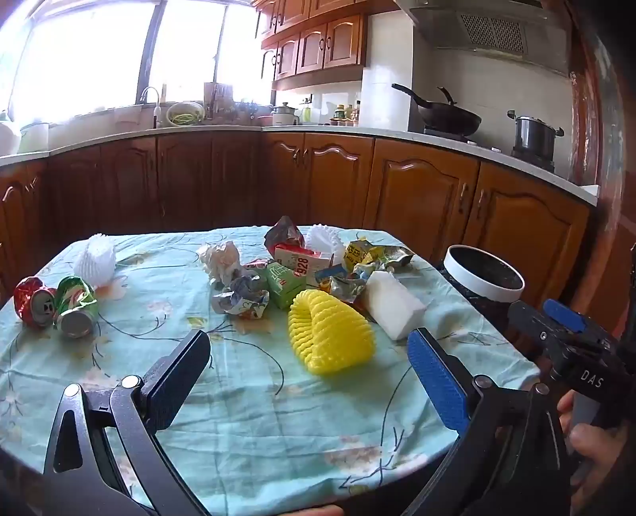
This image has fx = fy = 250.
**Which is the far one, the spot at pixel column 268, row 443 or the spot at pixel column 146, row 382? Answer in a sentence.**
The spot at pixel column 268, row 443 is further away.

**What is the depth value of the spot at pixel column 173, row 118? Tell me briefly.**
Maybe 1.404 metres.

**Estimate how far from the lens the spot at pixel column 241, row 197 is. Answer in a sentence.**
The spot at pixel column 241, row 197 sits about 1.631 metres away.

